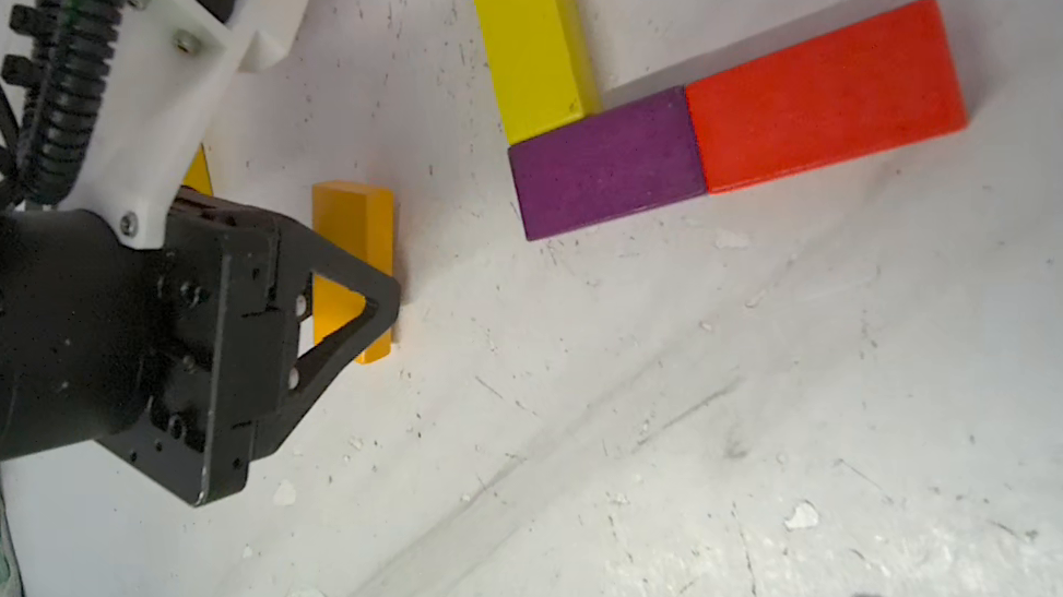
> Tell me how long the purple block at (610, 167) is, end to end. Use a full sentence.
Physically, the purple block at (610, 167) is about 5.8 centimetres in length.
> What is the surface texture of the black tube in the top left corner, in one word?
ribbed
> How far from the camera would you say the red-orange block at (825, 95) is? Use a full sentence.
The red-orange block at (825, 95) is at a depth of 18.4 centimetres.
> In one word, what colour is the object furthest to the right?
red
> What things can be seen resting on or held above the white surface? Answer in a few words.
coloured blocks, robot gripper
